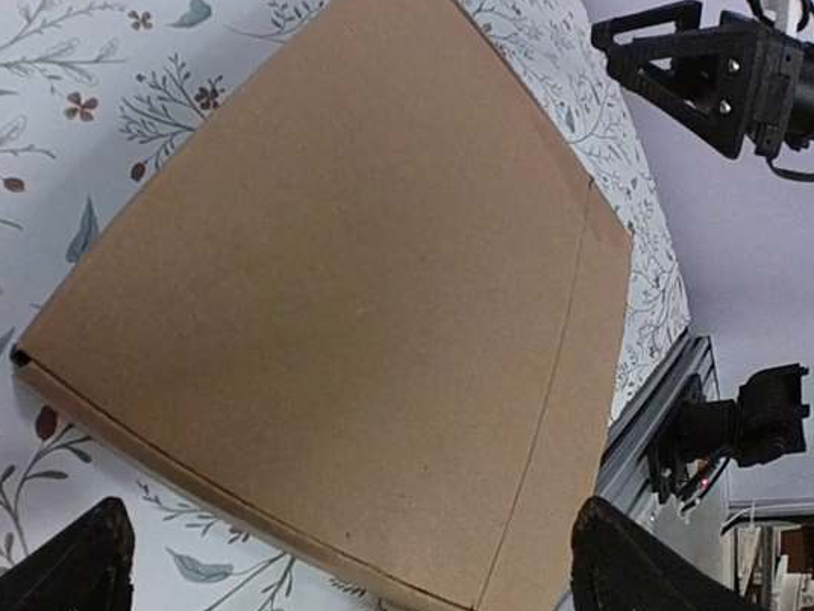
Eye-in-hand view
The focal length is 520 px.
### The gripper should point straight at the cardboard @ <344, 323>. How far must it move in each in-plane direction? In cm, please.
left: 0.3 cm / up: 0.6 cm

### How far ahead of the fingertips, in the direction they point, is the cardboard @ <344, 323>? In cm, please.
7.3 cm

